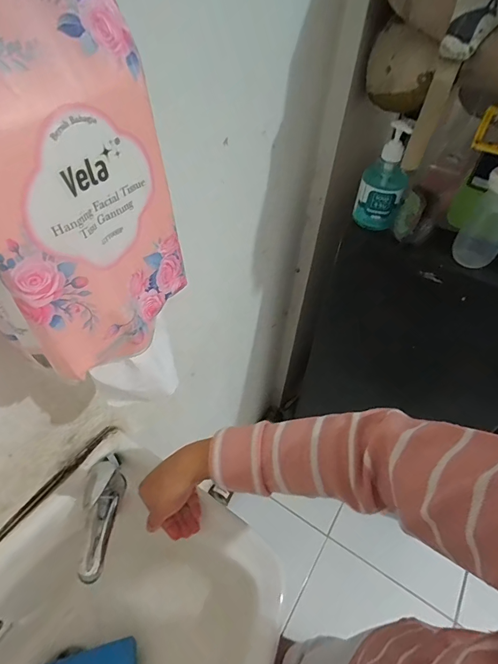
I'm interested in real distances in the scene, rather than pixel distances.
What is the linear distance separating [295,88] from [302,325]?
585mm

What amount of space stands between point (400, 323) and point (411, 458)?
1.966 feet

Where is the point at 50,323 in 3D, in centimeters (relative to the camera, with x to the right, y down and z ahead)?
(-13.7, -0.6, 26.7)

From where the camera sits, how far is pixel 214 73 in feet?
1.80

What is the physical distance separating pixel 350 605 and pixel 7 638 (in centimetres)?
108.4

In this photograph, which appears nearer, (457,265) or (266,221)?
(457,265)

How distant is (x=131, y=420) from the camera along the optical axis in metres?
0.61

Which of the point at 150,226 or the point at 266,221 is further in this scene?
the point at 266,221

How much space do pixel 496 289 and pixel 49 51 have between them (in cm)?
67.9

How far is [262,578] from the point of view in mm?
481

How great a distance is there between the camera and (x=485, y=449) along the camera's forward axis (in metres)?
0.27

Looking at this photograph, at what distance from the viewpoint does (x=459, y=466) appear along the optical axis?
0.27 m

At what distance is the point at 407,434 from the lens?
31.5 centimetres

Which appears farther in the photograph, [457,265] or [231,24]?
[457,265]

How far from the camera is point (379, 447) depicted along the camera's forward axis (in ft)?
1.10

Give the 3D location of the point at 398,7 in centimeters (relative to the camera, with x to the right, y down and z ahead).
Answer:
(21.5, -46.8, 55.9)

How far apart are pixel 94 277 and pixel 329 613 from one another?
1.39 metres

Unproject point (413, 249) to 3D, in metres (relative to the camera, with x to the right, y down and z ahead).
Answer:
(0.280, -0.141, 0.664)

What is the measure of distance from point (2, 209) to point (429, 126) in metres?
0.51

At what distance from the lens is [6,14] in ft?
0.65

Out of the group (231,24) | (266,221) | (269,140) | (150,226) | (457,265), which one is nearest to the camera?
(150,226)

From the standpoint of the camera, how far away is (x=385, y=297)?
834mm

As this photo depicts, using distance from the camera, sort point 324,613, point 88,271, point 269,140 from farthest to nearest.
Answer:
point 324,613
point 269,140
point 88,271
